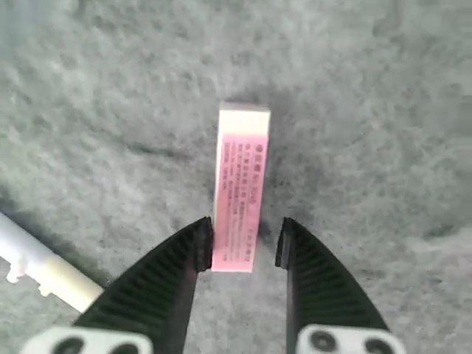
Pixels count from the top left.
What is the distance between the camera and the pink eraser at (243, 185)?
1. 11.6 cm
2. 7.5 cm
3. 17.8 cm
1
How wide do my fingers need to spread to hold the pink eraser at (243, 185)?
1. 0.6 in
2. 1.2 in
1
